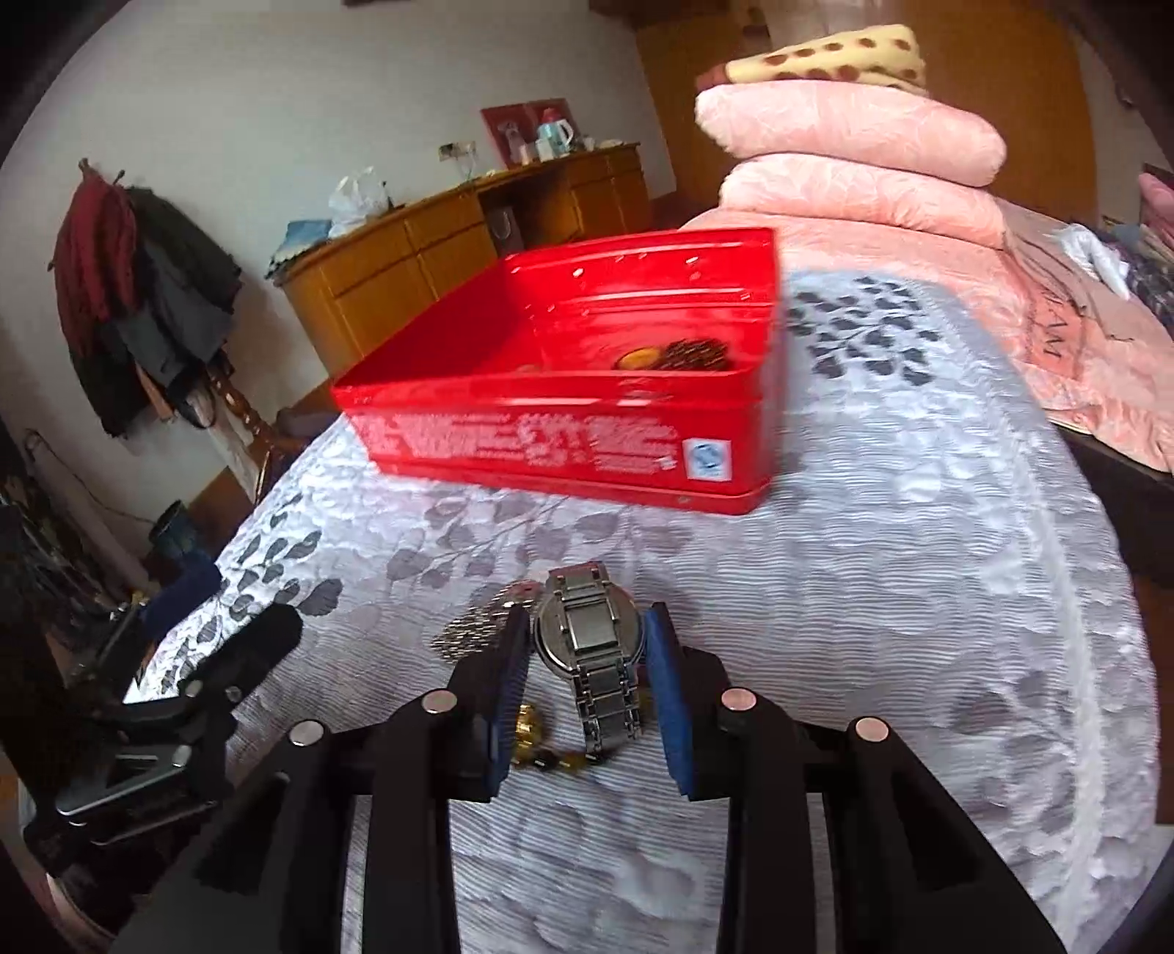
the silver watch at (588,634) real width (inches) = 1.0
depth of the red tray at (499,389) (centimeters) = 18.1
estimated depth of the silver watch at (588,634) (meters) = 0.106
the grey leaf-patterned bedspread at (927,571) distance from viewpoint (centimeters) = 13.4
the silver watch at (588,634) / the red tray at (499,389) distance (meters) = 0.115
